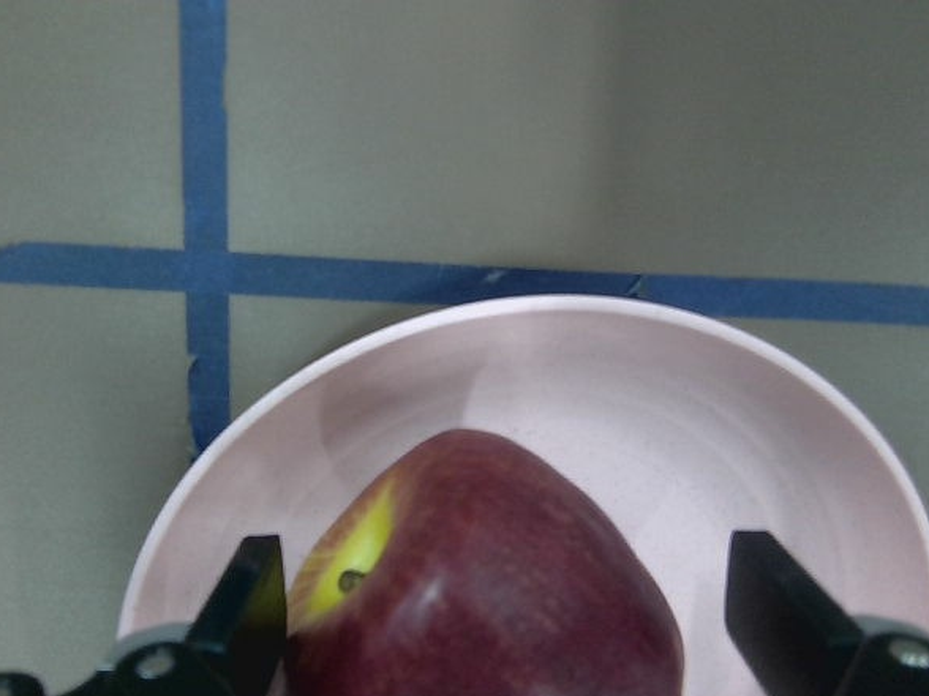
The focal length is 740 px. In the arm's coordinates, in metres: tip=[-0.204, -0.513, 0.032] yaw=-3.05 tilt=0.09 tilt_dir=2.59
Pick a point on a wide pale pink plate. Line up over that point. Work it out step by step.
Wide pale pink plate: at (699, 434)
Where the gripper would land: (503, 555)
Offset right in the image: about 0.052 m
Offset up in the image: about 0.017 m
Image right, in the arm's axes = (cos(yaw), sin(yaw)) = (cos(-3.05), sin(-3.05)) = (-0.996, -0.091)
Image up, in the arm's axes = (-sin(yaw), cos(yaw)) = (0.091, -0.996)
Move = offset right * image right + offset up * image up = 0.052 * (-0.996, -0.091) + 0.017 * (0.091, -0.996) = (-0.050, -0.022) m
Target = tip + move = (-0.204, -0.513) + (-0.050, -0.022) = (-0.254, -0.535) m
Length of the move = sqrt((-0.050)^2 + (-0.022)^2) = 0.055 m
Lined up before moving (within 0.02 m)? 0.055 >= 0.02, so no
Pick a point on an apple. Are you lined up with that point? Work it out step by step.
Apple: at (477, 616)
Where the gripper would land: (503, 555)
Offset right in the image: about -0.009 m
Offset up in the image: about 0.010 m (measured in the arm's xy plane; from this camera angle, the point appears below the landing spot)
Image right, in the arm's axes = (cos(yaw), sin(yaw)) = (cos(-3.05), sin(-3.05)) = (-0.996, -0.091)
Image up, in the arm's axes = (-sin(yaw), cos(yaw)) = (0.091, -0.996)
Move = offset right * image right + offset up * image up = -0.009 * (-0.996, -0.091) + 0.010 * (0.091, -0.996) = (0.010, -0.009) m
Target = tip + move = (-0.204, -0.513) + (0.010, -0.009) = (-0.194, -0.522) m
Length of the move = sqrt(0.010^2 + (-0.009)^2) = 0.013 m
Lined up (within 0.02 m)? 0.013 < 0.02, so yes
